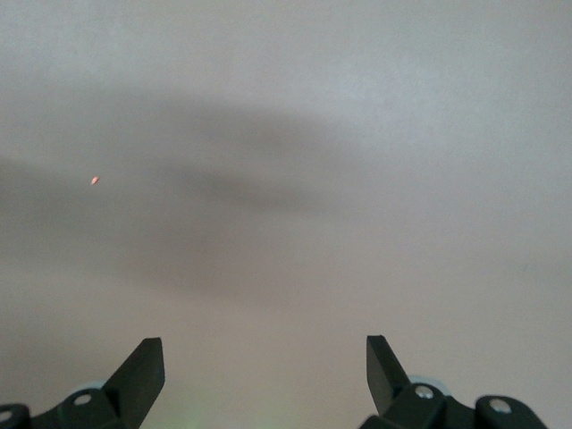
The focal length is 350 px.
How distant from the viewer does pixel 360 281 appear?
0.529 meters

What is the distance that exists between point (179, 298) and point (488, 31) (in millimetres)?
579

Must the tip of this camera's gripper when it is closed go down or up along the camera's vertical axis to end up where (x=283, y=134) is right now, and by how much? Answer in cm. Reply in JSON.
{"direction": "up", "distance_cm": 17.2}

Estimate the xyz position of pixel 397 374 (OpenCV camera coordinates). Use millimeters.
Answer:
(37, 53, 115)

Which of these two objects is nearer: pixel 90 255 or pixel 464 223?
pixel 464 223

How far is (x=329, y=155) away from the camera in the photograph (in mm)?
480

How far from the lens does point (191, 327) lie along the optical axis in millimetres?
589

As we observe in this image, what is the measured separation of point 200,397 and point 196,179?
16.05 inches

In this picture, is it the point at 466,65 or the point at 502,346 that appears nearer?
the point at 466,65

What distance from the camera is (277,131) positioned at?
0.479m

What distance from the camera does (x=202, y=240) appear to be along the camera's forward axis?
540 mm

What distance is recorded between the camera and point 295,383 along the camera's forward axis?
599 millimetres

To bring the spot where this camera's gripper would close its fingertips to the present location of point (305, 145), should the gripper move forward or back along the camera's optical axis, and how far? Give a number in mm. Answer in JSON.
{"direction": "forward", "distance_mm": 316}

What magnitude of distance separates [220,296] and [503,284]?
0.434 m

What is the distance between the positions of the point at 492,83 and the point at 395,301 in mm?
329

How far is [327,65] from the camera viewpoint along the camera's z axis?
446 millimetres

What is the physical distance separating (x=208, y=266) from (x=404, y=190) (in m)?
0.319

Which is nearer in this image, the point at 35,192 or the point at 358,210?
the point at 358,210

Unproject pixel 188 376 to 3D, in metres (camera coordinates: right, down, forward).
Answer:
(-0.181, 0.291, 0.621)

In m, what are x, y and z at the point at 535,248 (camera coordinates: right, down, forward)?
(0.351, 0.047, 0.485)

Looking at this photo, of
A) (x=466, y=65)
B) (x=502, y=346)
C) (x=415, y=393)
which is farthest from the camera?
(x=502, y=346)

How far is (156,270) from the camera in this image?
1.850 feet

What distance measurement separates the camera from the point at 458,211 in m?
0.482

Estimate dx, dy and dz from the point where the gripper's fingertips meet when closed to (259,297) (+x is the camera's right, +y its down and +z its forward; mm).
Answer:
(-35, 71, 394)

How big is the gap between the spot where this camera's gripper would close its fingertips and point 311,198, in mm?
350

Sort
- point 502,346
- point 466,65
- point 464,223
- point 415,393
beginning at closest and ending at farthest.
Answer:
point 415,393, point 466,65, point 464,223, point 502,346

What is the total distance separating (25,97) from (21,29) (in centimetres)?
9.2
